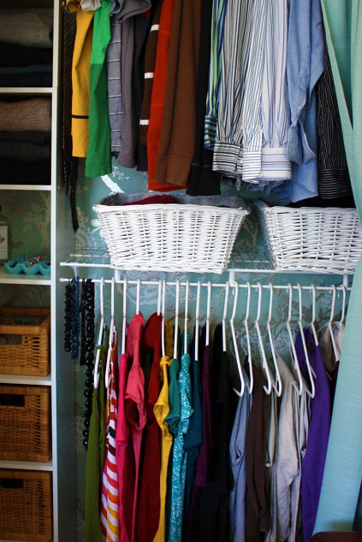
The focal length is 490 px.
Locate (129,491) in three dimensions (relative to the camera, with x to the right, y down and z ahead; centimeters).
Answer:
(-18, 75, 173)

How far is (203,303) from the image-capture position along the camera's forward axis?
6.59 ft

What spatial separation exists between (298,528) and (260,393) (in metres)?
0.49

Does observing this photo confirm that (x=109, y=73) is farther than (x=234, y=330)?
No

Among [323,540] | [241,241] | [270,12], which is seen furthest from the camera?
[241,241]

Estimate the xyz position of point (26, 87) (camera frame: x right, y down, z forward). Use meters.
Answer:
(-0.52, -0.62, 1.61)

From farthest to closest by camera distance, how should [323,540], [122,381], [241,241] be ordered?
[241,241] > [122,381] > [323,540]

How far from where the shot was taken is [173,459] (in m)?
1.69

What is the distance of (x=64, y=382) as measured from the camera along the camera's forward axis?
6.21 feet

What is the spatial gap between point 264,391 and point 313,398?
0.16 metres

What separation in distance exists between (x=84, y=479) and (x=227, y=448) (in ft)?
2.55

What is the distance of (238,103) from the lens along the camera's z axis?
1376 mm

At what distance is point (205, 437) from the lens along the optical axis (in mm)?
1675

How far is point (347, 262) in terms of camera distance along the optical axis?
5.18 feet

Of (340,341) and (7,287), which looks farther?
(7,287)

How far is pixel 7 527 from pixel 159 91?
163 cm

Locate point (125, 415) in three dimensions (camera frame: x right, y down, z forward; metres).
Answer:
(-0.19, 0.48, 1.67)

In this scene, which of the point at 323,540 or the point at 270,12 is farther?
the point at 270,12

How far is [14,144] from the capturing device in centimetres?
165

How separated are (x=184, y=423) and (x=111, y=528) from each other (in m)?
0.45

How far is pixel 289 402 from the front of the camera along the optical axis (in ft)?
5.58

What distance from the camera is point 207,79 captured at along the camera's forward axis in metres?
1.37

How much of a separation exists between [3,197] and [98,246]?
0.44 meters
